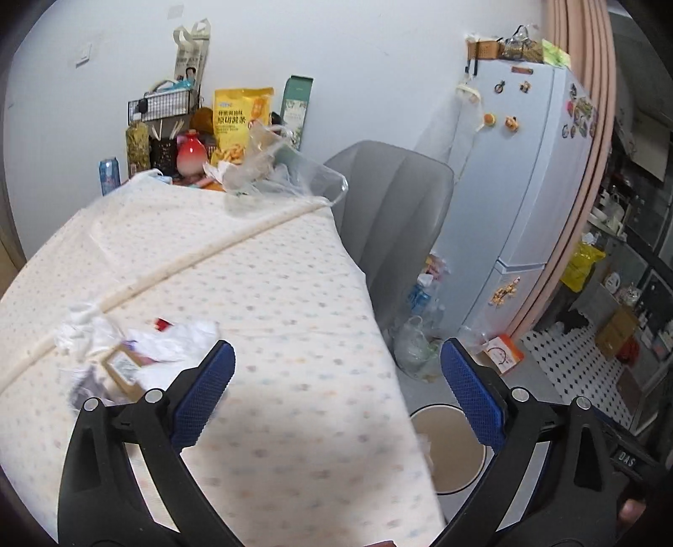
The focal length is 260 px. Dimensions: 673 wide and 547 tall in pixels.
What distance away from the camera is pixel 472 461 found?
43.8 centimetres

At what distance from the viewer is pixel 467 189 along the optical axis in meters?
1.004

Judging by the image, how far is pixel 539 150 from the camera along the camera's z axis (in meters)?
0.634

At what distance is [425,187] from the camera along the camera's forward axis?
0.645m

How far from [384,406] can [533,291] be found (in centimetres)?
130.6

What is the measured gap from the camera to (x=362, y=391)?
0.757ft

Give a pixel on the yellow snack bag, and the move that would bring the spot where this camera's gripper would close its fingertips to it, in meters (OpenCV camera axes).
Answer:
(239, 122), offset (-0.291, -0.480, 0.523)

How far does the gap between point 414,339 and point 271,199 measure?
31.18 inches

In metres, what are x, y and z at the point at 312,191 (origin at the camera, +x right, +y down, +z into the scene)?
(-0.055, -0.180, 0.581)

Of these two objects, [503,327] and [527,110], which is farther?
[503,327]

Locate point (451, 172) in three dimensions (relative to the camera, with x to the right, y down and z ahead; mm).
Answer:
(315, -265, 624)

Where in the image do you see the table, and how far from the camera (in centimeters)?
(260, 269), 36.1 centimeters

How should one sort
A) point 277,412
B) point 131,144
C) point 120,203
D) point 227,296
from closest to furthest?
point 277,412 < point 227,296 < point 120,203 < point 131,144

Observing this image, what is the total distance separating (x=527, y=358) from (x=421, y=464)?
1.567 meters

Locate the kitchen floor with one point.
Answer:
(576, 370)

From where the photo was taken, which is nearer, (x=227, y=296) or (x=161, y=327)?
(x=161, y=327)

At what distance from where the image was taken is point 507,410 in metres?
0.060

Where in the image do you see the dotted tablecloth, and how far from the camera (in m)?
(269, 294), 0.322 m

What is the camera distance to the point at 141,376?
0.478 feet

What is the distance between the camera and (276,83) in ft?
2.546

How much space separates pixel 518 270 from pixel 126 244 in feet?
4.202
